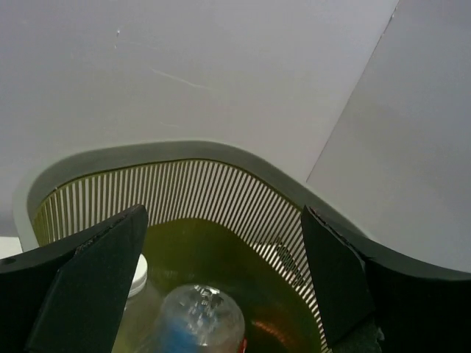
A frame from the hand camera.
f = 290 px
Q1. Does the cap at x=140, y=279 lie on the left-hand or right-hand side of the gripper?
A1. Left

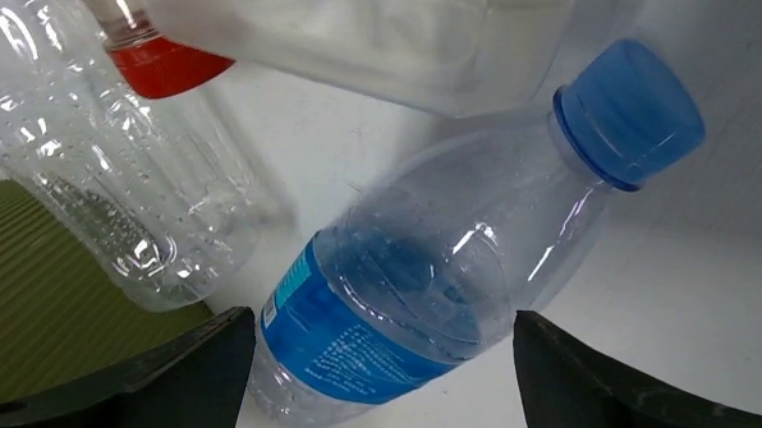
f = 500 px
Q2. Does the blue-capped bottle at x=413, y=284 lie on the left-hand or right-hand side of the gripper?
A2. Right

